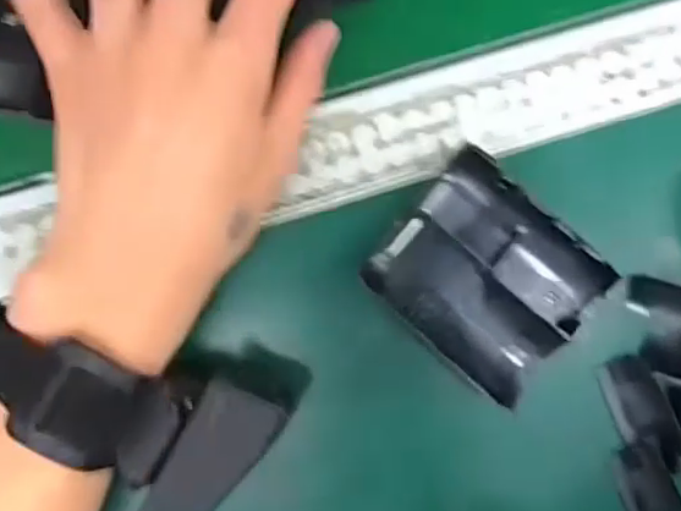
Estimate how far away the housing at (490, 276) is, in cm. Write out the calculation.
Endpoints: (414, 209), (570, 341)
Actual size ≈ 8.0 cm
Size in the image = √((570 − 414)² + (341 − 209)²) = 204 px
Focal length ≈ 730 px
Distance from the camera = focal length × actual size ÷ size in the image = 730 × 8.0 ÷ 204 = 28.6 cm
